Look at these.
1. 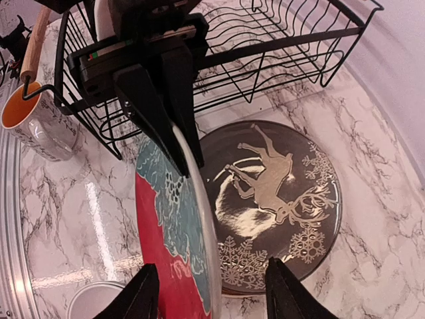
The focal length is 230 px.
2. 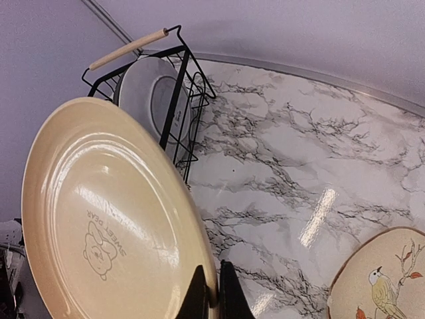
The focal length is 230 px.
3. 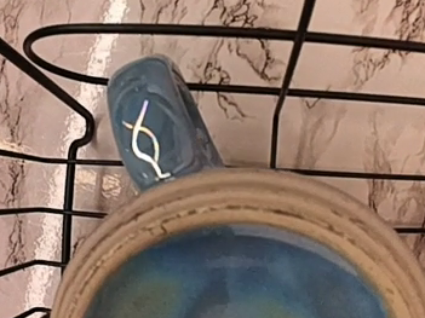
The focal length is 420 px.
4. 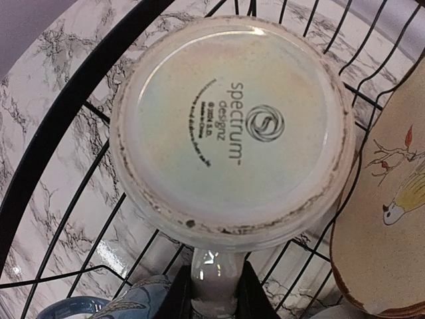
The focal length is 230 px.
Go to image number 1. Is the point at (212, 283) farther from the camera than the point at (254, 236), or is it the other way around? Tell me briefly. The point at (254, 236), I'd say.
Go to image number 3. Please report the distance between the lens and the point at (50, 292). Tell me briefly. It's roughly 0.218 m from the lens.
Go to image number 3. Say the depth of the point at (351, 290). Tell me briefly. Depth: 0.071 m.
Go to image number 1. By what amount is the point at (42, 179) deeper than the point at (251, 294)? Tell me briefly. Roughly 0.108 m farther from the camera.
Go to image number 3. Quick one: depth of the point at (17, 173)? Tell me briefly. Depth: 0.225 m.
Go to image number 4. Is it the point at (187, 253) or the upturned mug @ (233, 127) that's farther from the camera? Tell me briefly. The point at (187, 253) is more distant.
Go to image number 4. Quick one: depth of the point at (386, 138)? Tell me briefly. Close to 0.169 m.
